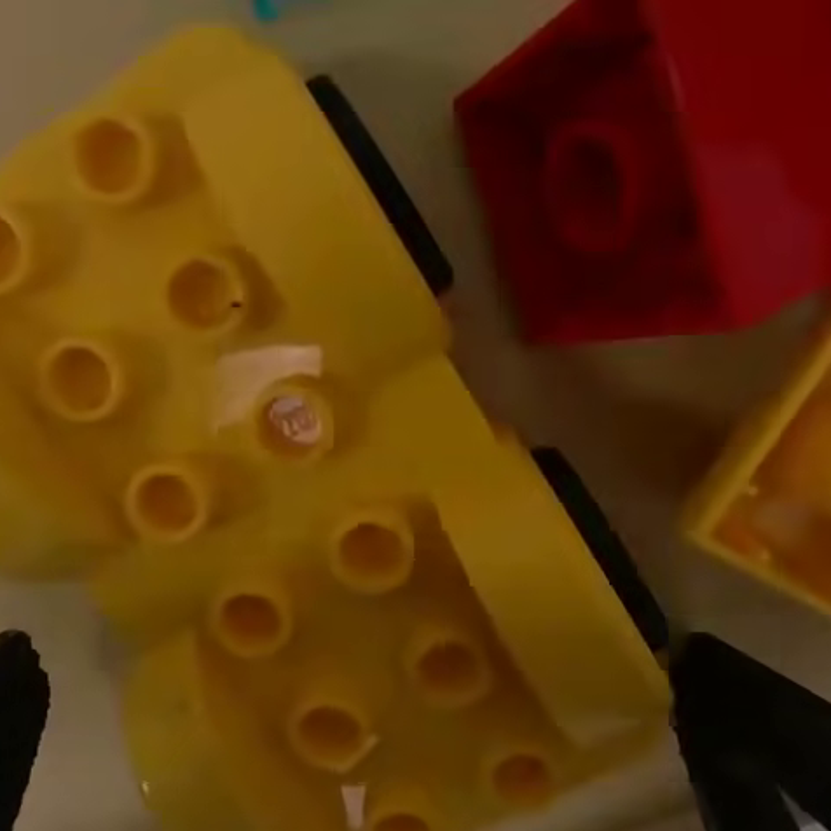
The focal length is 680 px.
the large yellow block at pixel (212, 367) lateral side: Left
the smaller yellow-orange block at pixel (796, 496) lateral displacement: 5.0cm to the right
